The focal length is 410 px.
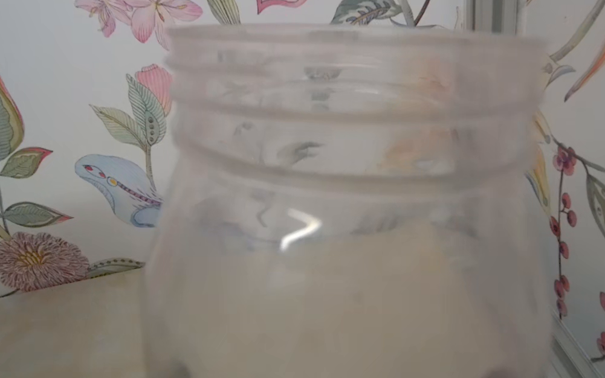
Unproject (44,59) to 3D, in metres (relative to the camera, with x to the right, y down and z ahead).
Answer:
(-0.216, -0.103, 0.352)

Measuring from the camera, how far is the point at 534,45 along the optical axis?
0.288 m

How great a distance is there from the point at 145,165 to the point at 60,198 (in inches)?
3.51

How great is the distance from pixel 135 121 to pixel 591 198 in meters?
0.382

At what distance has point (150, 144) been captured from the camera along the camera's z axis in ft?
1.287

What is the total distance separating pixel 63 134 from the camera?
383 millimetres

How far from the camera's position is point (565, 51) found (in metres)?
0.277

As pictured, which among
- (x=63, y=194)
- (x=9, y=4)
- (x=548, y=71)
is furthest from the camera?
(x=63, y=194)

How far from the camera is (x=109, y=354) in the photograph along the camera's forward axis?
14.54 inches

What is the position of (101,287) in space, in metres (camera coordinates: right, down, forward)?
(-0.206, 0.093, 0.443)

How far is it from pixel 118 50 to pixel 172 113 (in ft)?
0.214

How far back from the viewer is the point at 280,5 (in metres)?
0.340

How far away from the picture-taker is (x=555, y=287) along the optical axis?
0.352m

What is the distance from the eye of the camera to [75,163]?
397mm

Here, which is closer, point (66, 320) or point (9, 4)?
point (9, 4)

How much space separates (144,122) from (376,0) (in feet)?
0.765

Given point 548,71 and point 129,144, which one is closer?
point 548,71

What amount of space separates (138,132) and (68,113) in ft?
0.196

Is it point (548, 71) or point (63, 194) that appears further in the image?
point (63, 194)

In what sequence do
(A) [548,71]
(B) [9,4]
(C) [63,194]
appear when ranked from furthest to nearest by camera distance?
(C) [63,194] > (B) [9,4] > (A) [548,71]

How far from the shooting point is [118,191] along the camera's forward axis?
413 mm

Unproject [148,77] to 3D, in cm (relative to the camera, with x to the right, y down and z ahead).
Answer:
(-13.5, -9.3, 36.3)

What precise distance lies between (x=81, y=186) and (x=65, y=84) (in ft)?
0.308
